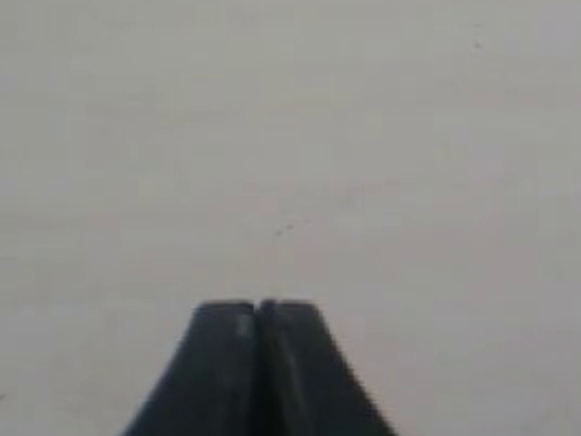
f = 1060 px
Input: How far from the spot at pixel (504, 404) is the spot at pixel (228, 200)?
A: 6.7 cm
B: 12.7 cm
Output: B
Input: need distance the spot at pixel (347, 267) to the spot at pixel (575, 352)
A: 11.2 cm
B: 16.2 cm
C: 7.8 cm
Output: C
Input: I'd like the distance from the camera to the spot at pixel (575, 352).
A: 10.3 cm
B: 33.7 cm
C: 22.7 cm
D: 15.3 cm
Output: B
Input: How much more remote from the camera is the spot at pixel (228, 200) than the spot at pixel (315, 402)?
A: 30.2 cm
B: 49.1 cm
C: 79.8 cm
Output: A
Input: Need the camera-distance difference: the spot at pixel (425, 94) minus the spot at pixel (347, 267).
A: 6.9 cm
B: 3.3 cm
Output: A
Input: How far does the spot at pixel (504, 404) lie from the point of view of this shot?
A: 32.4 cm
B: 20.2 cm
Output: A
